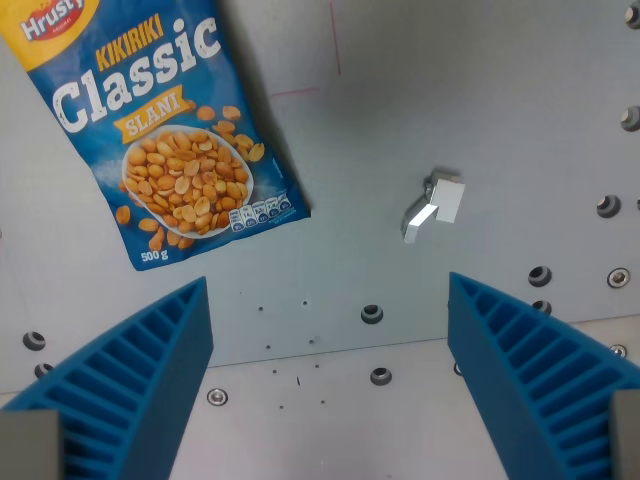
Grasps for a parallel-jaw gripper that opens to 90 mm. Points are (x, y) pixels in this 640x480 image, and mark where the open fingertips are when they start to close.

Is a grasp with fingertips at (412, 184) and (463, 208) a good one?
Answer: Yes

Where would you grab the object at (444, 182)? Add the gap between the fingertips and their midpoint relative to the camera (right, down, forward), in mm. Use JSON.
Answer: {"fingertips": [[403, 193], [459, 222]], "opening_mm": 49, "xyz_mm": [80, -28, 445]}

